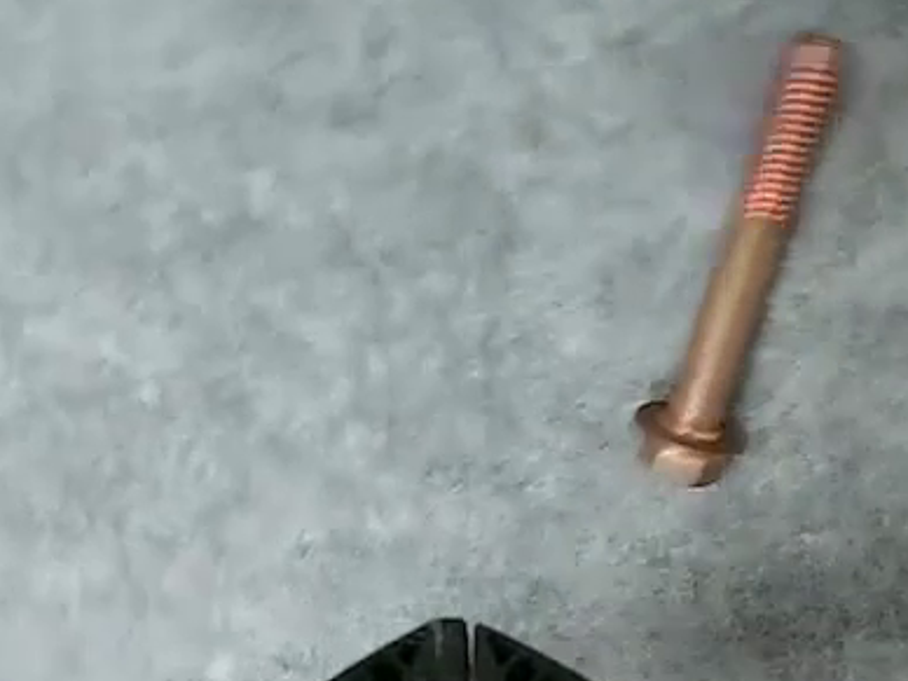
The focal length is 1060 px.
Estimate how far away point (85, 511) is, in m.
0.213
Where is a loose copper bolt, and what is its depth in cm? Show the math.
Pixel: (738, 270)
Endpoints: (672, 477), (809, 36)
Apparent size = √((809 - 672)² + (477 - 36)²) = 462 px
Physical size ≈ 7.5 cm
Depth = focal length × physical size / apparent size = 1060 × 7.5 / 462 = 17.2 cm
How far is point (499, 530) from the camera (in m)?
0.212
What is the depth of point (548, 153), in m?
0.173
